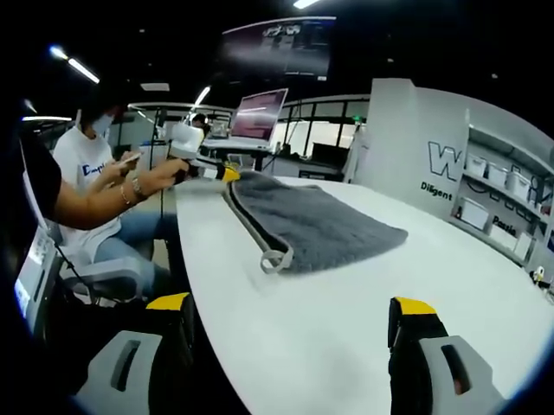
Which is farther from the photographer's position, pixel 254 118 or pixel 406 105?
pixel 406 105

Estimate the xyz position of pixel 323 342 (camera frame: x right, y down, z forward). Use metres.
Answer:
(0.029, 0.105, 0.122)

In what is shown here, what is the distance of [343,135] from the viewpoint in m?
3.803

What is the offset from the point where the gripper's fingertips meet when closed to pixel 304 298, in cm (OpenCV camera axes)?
(0.6, 2.9, 4.3)

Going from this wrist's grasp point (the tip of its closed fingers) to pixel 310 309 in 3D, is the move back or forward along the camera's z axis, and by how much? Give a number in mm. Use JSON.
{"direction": "forward", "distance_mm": 30}

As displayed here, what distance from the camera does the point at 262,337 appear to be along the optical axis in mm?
120

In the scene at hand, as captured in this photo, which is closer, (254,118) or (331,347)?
(331,347)

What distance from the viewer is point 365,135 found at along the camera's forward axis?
2.639 meters

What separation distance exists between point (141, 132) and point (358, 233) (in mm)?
7030

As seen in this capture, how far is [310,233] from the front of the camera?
31.0 centimetres

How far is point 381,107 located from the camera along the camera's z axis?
2.348 metres

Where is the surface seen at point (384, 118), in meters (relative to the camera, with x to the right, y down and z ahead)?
(1.576, -1.584, 2.359)

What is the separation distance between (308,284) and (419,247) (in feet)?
1.078

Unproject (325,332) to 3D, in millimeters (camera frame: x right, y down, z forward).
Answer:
(33, 101, 133)

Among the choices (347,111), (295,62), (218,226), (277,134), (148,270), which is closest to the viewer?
(218,226)

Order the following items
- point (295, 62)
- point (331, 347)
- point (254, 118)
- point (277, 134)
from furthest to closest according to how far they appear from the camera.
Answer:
point (277, 134) → point (254, 118) → point (295, 62) → point (331, 347)

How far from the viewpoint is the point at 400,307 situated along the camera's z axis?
0.273ft

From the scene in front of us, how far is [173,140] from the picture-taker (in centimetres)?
31.2

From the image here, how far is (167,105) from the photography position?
4.662m

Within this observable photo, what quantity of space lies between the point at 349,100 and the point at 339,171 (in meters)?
2.195

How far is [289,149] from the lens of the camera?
2.807 metres

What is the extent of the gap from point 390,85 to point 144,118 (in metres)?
7.080

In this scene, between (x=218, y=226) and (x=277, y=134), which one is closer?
(x=218, y=226)

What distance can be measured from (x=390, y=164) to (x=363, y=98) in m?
1.959

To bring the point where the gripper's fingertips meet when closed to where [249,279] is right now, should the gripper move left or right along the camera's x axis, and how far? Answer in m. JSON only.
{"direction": "left", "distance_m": 0.051}

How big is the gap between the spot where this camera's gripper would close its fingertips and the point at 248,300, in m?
0.060

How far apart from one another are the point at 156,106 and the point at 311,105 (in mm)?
5459
